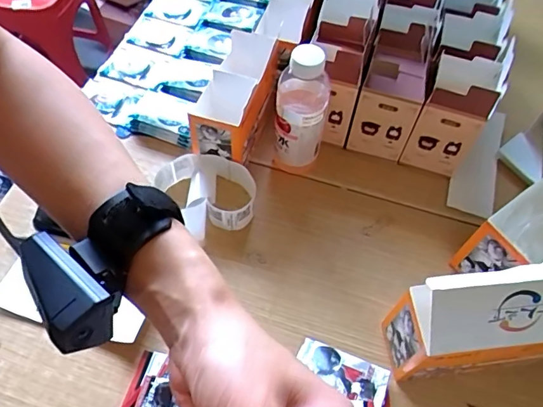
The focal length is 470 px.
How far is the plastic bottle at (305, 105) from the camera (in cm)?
61.9
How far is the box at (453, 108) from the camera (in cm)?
65.7
